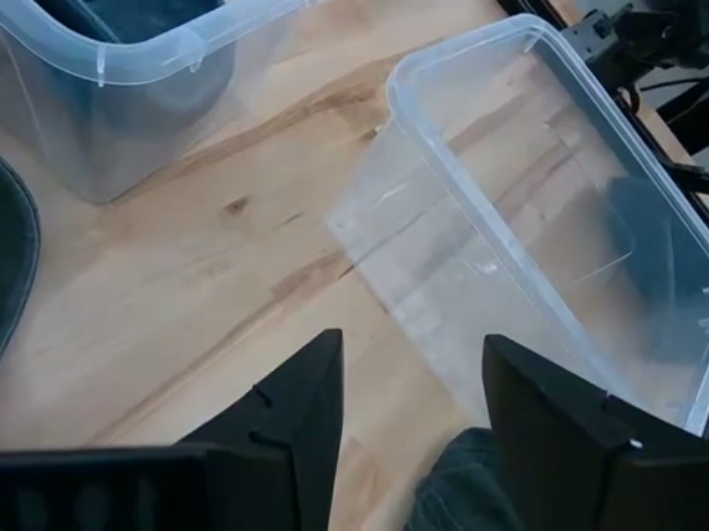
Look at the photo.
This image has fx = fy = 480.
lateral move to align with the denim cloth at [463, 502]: Right: 1.9 in
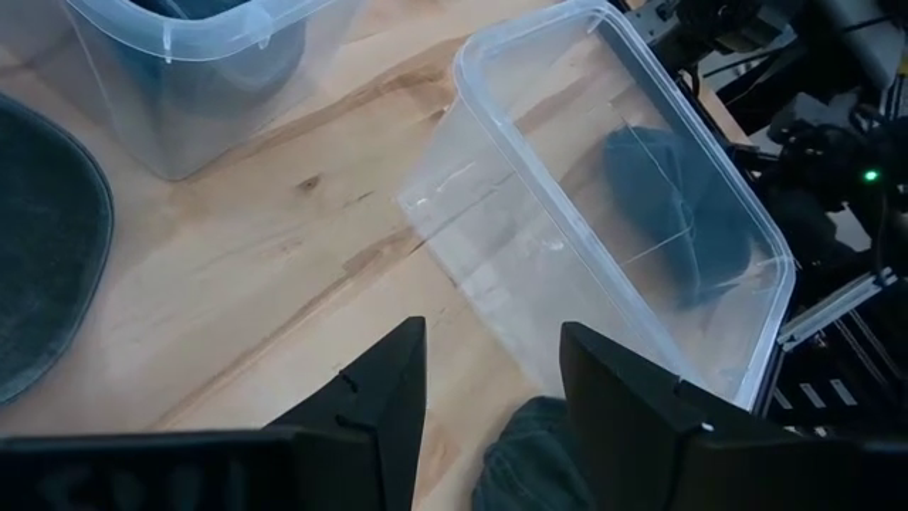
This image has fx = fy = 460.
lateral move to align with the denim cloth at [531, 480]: Right: 1.6 in
